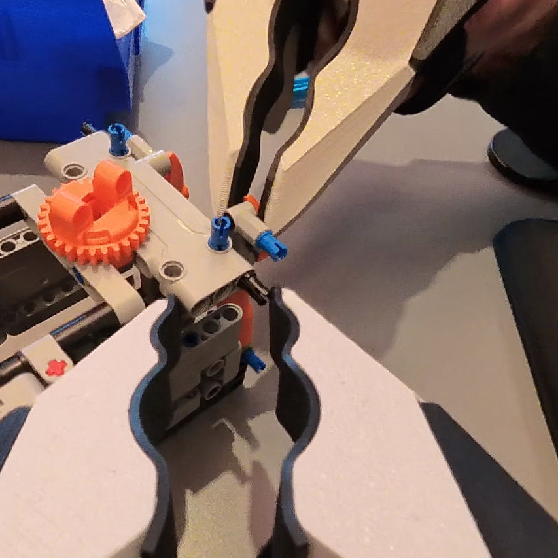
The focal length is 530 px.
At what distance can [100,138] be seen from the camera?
6.66 inches

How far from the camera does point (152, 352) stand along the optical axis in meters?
0.10

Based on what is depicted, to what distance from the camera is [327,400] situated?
93mm

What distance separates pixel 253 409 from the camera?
0.729 ft

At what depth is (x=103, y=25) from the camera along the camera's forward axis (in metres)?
0.26

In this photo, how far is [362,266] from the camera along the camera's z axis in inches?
11.50

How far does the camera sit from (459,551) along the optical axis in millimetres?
67

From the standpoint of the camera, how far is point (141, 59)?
0.39 metres
